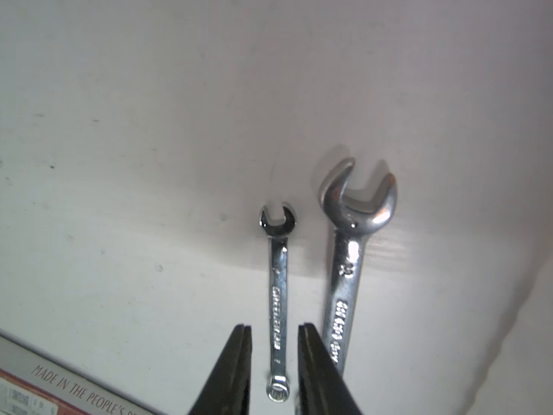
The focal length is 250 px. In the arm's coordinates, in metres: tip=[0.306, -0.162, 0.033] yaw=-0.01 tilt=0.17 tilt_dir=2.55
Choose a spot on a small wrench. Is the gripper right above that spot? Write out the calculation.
Small wrench: pixel (279, 294)
Going straight down, the gripper lands at: (283, 290)
Error right in the picture ~ -0.002 m
Error up in the picture ~ -0.002 m
Picture right, in the arm's axes = (cos(yaw), sin(yaw)) = (cos(-0.01), sin(-0.01)) = (1.000, -0.010)
Picture up, in the arm's axes = (-sin(yaw), cos(yaw)) = (0.010, 1.000)
Move = error right * picture right + error up * picture up = -0.002 * (1.000, -0.010) + (-0.002) * (0.010, 1.000) = (-0.002, -0.002) m
New position = tip + move = (0.306, -0.162) + (-0.002, -0.002) = (0.304, -0.164) m
Distance to move = sqrt((-0.002)**2 + (-0.002)**2) = 0.003 m
Lined up (within 0.02 m)? 0.003 < 0.02, so yes
